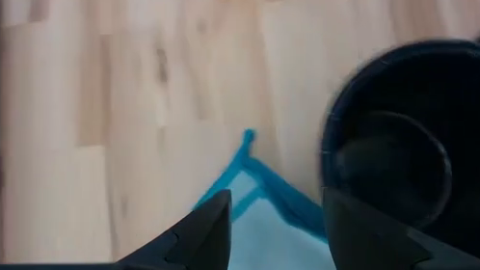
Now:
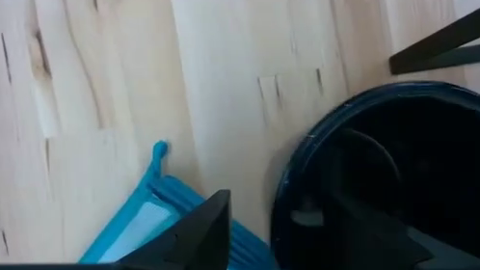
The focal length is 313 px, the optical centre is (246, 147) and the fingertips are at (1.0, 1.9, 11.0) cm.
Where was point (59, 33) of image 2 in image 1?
[176, 50]
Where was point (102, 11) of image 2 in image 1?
[208, 34]
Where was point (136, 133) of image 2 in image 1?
[228, 123]
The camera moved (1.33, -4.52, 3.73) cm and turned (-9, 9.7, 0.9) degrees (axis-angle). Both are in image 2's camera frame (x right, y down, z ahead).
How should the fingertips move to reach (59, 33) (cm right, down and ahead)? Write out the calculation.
Match in image 1: (176, 50)
Lens distortion: small
Corrected for the turn = (176, 50) rotated by (9, -9.7, -0.9) degrees = (108, -13)
Parallax in x = 108 - 59 = 49 px
Pixels from centre = 108 - 246 = -138 px
Depth = (focal length * move right - pixels from centre * move ahead) / parallax = (313 * 1.33 - (-138) * 3.73) / 49 = (416.29 - (-514.74)) / 49 = 931.03 / 49 = 19.0 cm
Right of the camera ~ -11.5 cm
Down from the camera ~ -7.0 cm
From the fingertips = (right, down, depth) - fingertips = (-11.5, -7.0, 19.0) - (1.0, 1.9, 11.0) = (-12.5, -8.9, 8.0) cm
Between the fingers? no
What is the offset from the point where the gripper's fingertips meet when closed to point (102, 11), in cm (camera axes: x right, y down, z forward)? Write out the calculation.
Match in image 1: (208, 34)
Lens distortion: small
Corrected for the turn = (208, 34) rotated by (9, -9.7, -0.9) degrees = (145, -30)
Parallax in x = 145 - 102 = 43 px
Pixels from centre = 145 - 246 = -101 px
Depth = (focal length * move right - pixels from centre * move ahead) / parallax = (313 * 1.33 - (-101) * 3.73) / 43 = (416.29 - (-376.73)) / 43 = 793.02 / 43 = 18.4 cm
Right of the camera ~ -8.6 cm
Down from the camera ~ -8.1 cm
From the fingertips = (right, down, depth) - fingertips = (-8.6, -8.1, 18.4) - (1.0, 1.9, 11.0) = (-9.6, -10.0, 7.4) cm
Between the fingers? no
